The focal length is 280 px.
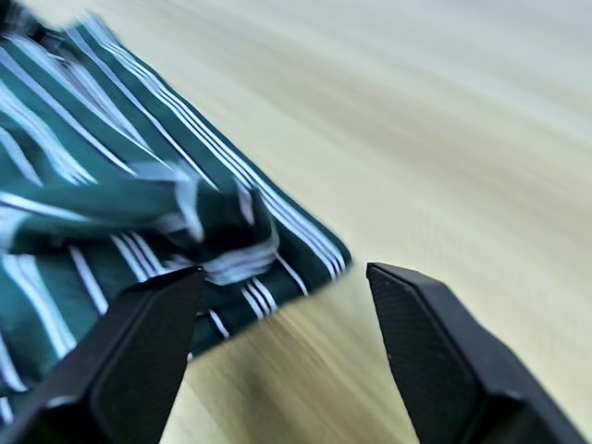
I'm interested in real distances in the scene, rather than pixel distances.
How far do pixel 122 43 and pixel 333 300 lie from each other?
278mm

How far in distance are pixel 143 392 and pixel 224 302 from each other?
2.44 inches

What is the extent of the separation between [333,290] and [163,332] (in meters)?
0.078

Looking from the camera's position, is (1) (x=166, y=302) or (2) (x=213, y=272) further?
(2) (x=213, y=272)

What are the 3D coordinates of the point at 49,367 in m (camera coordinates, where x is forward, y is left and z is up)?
(0.108, 0.096, -0.050)

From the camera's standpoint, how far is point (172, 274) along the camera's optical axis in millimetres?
86

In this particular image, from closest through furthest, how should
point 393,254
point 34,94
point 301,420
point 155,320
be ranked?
point 155,320, point 301,420, point 393,254, point 34,94

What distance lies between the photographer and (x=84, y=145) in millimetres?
171

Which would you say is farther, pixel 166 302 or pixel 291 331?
pixel 291 331

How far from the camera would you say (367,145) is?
0.601ft

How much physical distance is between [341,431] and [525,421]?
75mm

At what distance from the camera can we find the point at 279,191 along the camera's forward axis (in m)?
0.160

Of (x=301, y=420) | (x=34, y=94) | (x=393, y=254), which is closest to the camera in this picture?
(x=301, y=420)

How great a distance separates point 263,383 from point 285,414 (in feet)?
0.046

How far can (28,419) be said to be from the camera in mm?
44

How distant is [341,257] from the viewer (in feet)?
0.451

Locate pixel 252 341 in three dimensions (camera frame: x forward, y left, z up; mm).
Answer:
(119, 19, -44)

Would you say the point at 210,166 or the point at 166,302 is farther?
the point at 210,166

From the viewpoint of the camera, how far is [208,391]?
111 millimetres

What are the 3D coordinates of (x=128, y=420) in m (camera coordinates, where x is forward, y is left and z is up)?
(0.057, 0.035, -0.037)

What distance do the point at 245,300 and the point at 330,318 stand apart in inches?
1.53

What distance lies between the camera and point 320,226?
146 millimetres

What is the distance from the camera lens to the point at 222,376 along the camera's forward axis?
0.113 metres
